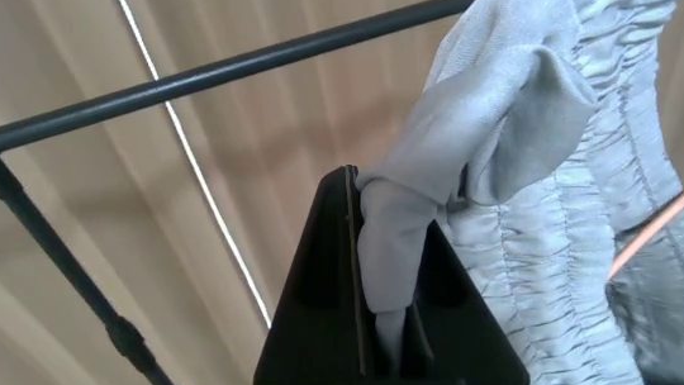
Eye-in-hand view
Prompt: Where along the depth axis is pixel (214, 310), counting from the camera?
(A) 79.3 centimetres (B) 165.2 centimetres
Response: A

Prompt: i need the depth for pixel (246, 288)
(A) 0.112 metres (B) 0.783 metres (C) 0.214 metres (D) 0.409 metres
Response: B

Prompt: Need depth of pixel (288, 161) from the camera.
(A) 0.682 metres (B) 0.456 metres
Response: A

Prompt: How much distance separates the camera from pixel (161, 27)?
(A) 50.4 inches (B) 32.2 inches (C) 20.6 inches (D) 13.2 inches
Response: C

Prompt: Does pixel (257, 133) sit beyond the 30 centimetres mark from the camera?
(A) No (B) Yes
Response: B

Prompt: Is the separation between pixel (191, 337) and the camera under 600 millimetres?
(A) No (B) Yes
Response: A

